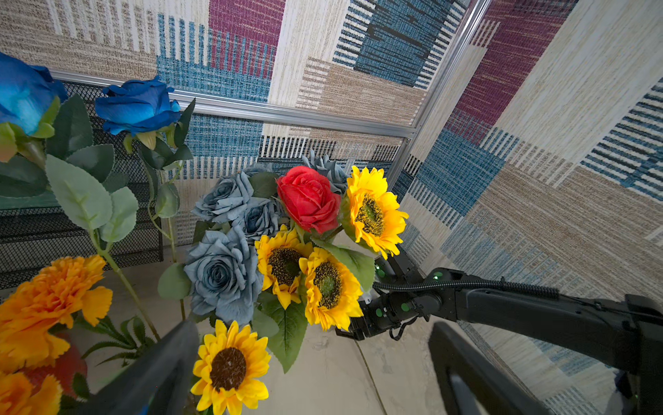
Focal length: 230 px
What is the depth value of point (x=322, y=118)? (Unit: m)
around 0.618 meters
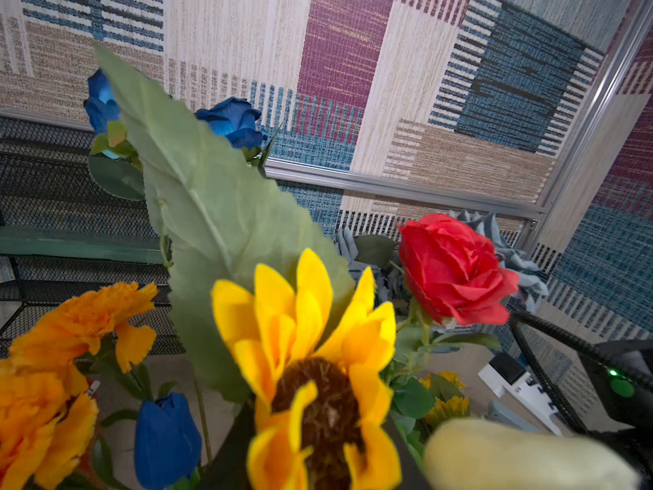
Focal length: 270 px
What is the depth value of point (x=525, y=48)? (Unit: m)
around 0.540 meters
